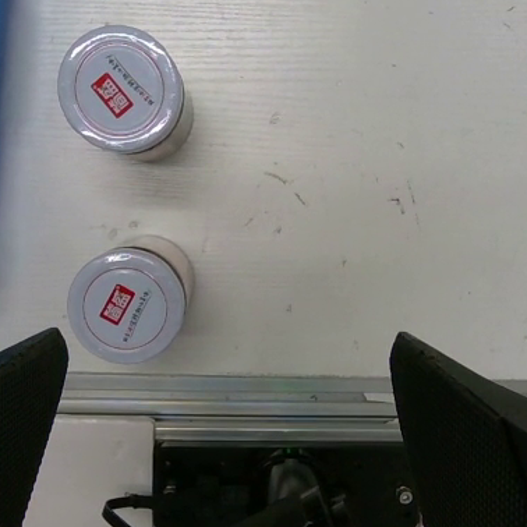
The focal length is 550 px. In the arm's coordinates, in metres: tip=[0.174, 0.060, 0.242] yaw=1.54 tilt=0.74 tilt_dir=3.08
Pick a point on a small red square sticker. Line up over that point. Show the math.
Small red square sticker: pixel (105, 87)
Going straight down, the gripper lands at: (231, 258)
Gap right in the picture ≈ -0.063 m
Gap up in the picture ≈ 0.094 m
Picture right, in the arm's axes = (cos(yaw), sin(yaw)) = (cos(1.54), sin(1.54)) = (0.031, 1.000)
Picture up, in the arm's axes = (-sin(yaw), cos(yaw)) = (-1.000, 0.031)
Move = gap right * picture right + gap up * picture up = -0.063 * (0.031, 1.000) + 0.094 * (-1.000, 0.031) = (-0.096, -0.060) m
New position = tip + move = (0.174, 0.060) + (-0.096, -0.060) = (0.078, 0.000) m
Distance to move = sqrt((-0.096)^2 + (-0.060)^2) = 0.113 m
Already lined up (within 0.02 m)? 0.113 >= 0.02, so no
